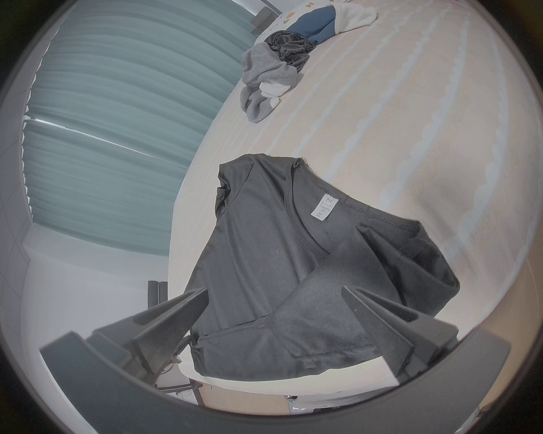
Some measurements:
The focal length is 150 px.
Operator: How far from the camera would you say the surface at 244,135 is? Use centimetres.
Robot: Close to 40.9 centimetres.
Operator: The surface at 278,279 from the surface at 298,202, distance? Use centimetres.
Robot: roughly 10.9 centimetres
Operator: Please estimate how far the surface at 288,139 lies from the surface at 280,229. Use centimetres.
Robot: About 17.0 centimetres apart.
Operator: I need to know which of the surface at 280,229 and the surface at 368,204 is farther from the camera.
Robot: The surface at 280,229, by depth.
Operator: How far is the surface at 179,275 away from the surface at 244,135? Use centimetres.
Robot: Somewhere around 69.5 centimetres.
